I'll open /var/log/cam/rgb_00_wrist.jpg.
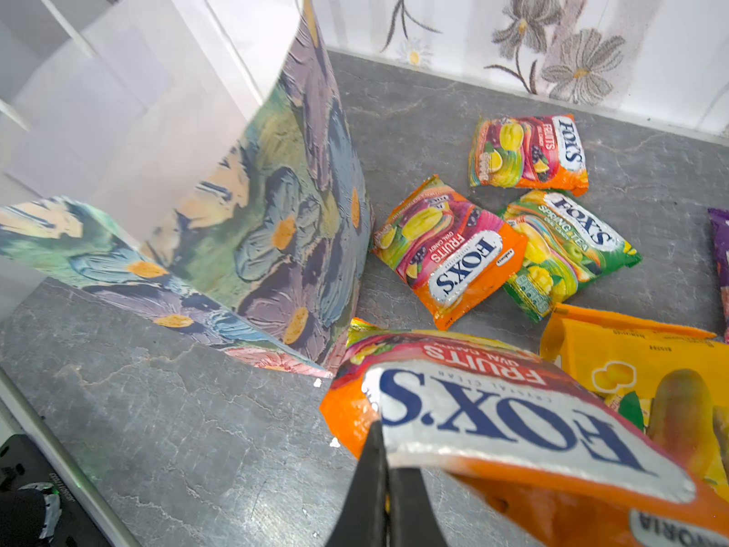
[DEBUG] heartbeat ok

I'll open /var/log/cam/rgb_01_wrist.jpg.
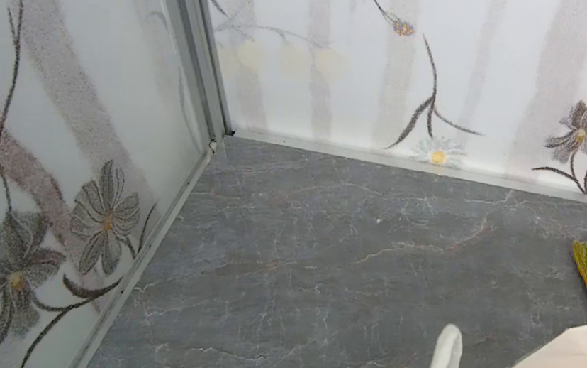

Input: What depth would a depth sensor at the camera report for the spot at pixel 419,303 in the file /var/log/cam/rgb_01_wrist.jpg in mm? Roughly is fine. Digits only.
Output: 491
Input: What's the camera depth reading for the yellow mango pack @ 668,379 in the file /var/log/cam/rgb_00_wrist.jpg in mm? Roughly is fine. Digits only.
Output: 231
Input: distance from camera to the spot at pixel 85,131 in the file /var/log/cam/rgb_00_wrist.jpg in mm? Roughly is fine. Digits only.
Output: 214
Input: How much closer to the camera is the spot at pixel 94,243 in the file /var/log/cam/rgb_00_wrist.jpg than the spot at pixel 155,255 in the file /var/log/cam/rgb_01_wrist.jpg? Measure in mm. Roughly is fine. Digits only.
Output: 399
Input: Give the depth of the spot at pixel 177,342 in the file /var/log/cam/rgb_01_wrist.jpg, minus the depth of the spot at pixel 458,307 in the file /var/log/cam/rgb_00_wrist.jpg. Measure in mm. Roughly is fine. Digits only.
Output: 167
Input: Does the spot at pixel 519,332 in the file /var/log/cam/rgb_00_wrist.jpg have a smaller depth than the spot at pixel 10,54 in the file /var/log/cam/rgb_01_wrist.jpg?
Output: yep
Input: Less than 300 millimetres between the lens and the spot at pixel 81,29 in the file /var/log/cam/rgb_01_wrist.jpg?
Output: nope
